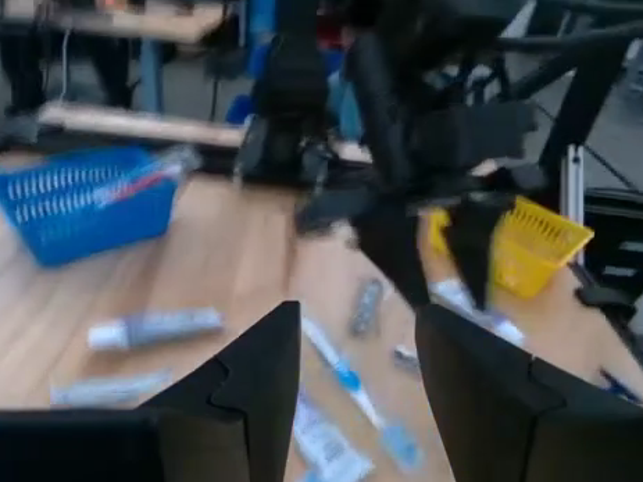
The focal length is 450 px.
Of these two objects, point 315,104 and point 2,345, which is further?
point 315,104

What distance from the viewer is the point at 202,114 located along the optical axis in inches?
104.90

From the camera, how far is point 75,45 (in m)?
2.040

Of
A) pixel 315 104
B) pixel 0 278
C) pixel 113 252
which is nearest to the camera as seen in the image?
pixel 0 278

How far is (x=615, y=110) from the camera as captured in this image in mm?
4370

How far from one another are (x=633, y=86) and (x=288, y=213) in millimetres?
5429

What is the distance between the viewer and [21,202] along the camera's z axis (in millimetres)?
455

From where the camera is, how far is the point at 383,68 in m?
0.290

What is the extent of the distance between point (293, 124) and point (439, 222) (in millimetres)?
220

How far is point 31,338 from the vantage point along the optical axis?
1.141 feet

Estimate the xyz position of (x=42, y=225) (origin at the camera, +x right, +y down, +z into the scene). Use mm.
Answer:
(-242, -13, 387)

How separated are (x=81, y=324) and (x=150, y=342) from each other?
0.063 metres

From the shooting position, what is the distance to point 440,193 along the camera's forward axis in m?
0.297

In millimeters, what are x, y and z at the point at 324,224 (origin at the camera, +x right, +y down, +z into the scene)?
(2, -10, 262)

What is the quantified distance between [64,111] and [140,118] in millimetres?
114

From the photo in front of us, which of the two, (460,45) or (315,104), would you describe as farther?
(315,104)

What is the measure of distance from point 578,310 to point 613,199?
29.4cm

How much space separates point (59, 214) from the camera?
1.291ft

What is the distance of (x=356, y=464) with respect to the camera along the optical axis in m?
0.289

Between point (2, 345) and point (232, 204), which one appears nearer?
point (2, 345)

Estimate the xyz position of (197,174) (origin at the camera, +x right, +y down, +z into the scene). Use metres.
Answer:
(-0.168, -0.090, 0.610)

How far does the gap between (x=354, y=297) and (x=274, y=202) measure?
0.632ft

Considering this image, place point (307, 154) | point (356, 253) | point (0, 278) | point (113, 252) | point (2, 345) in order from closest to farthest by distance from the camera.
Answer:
point (2, 345) → point (0, 278) → point (113, 252) → point (356, 253) → point (307, 154)
